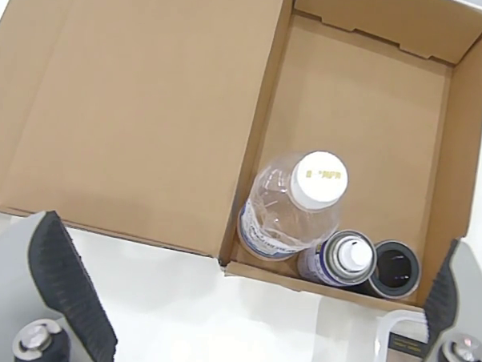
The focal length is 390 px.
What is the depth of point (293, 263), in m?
0.389
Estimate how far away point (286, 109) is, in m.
0.412
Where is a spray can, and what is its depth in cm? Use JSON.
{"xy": [343, 259], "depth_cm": 29.8}
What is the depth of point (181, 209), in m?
0.321
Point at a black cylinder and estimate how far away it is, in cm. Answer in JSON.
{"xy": [395, 275], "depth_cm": 33.4}
